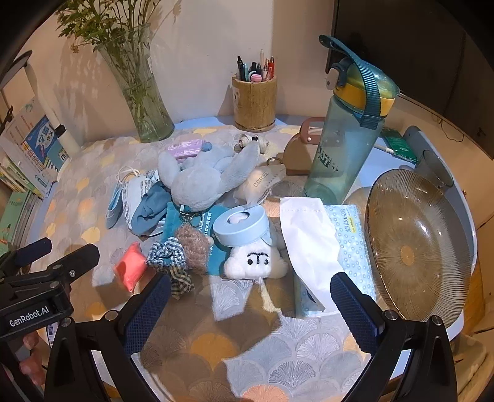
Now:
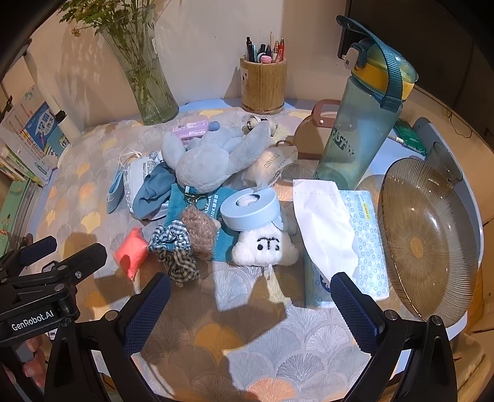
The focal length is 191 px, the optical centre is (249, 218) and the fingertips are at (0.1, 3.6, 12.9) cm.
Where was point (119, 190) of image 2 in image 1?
[118, 206]
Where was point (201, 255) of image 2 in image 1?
[195, 269]
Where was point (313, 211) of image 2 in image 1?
[300, 227]
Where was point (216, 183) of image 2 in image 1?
[208, 202]
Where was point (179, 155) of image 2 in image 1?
[174, 174]
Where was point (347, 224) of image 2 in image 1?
[333, 238]
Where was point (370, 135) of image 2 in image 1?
[353, 151]
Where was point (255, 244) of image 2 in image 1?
[245, 258]
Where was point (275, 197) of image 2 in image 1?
[264, 214]
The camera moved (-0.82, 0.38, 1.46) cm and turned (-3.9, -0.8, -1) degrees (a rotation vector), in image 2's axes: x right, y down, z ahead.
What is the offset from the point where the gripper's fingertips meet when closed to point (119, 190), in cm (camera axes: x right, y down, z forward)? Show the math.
Same point in image 1: (118, 206)
Lens distortion: too large to triangulate
Estimated depth ≈ 24.0 cm
Right of the camera ≈ -19.8 cm
Down from the camera ≈ -4.4 cm
From the fingertips = (right, down, depth) - fingertips = (-19.8, -4.4, 24.0) - (0.1, 3.6, 12.9) = (-19.9, -8.0, 11.1) cm
Is that point where the fingertips would close? no
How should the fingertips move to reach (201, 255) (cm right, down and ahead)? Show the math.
Same point in image 1: (195, 269)
Lens distortion: small
Without the rotation = (195, 269) rotated by (3.9, 0.8, 1) degrees = (198, 254)
Shift in x = 198 - 201 = -3 px, too small to triangulate
Estimated depth ≈ 20.9 cm
Right of the camera ≈ -5.4 cm
Down from the camera ≈ 4.1 cm
From the fingertips = (right, down, depth) - fingertips = (-5.4, 4.1, 20.9) - (0.1, 3.6, 12.9) = (-5.5, 0.5, 8.0) cm
Is that point where the fingertips would close? no
